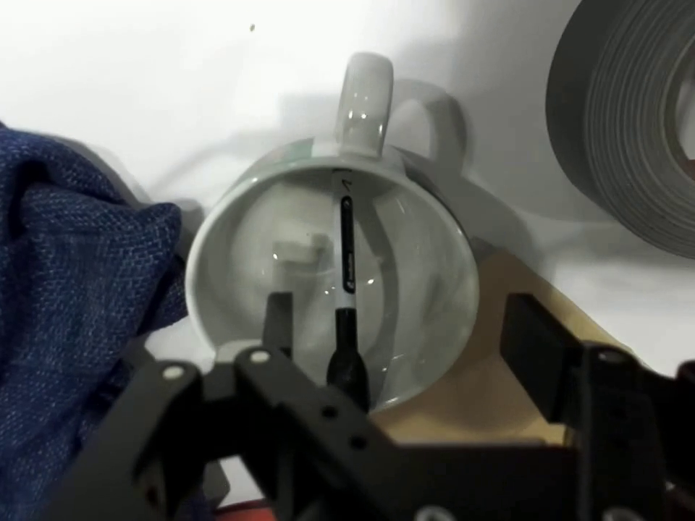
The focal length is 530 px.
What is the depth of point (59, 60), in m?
0.266
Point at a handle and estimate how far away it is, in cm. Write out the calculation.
Pixel: (365, 102)
Opposite edges: (340, 100), (390, 108)
Size in the image = sqrt((390 - 340)^2 + (108 - 100)^2) = 51 px
Actual size: about 2.0 cm
Distance from the camera = focal length * actual size / size in the image = 530 * 2.0 / 51 = 20.8 cm
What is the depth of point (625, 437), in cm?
8.8
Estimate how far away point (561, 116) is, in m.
0.247
